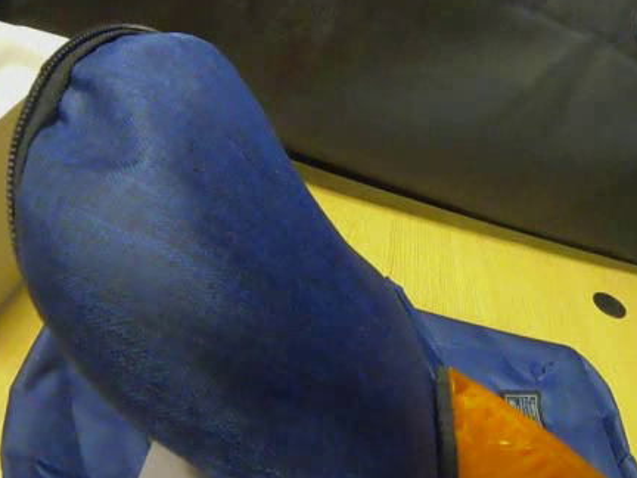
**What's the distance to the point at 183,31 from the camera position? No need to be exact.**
43 centimetres.

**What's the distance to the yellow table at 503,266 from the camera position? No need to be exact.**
51 centimetres.

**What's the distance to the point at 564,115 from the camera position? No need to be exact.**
44 centimetres.

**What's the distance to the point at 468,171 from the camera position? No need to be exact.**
50 centimetres.

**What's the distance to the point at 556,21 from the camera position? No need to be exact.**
37 centimetres.

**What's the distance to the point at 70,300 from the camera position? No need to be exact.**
8 centimetres.

